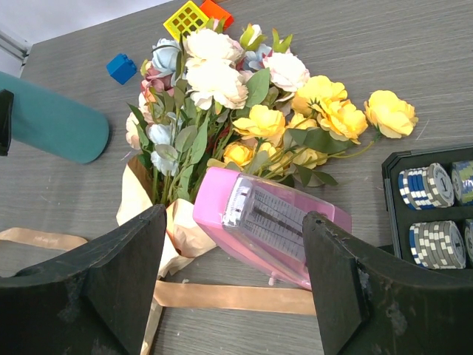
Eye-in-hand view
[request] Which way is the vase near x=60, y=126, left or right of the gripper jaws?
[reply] Left
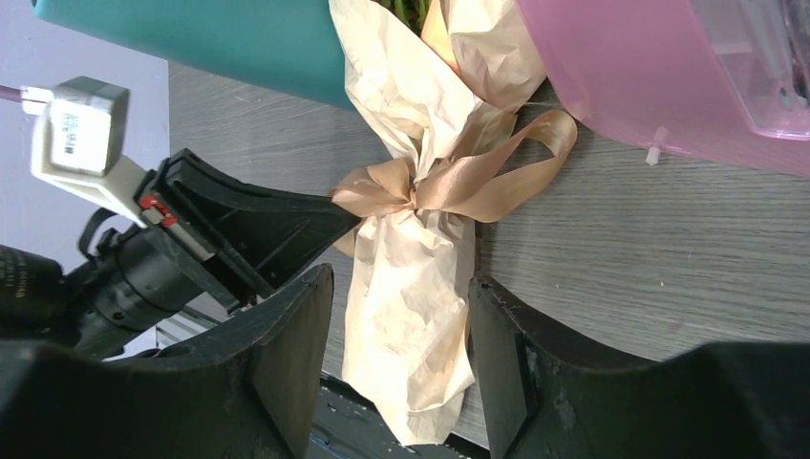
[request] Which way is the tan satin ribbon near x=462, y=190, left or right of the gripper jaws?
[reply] Right
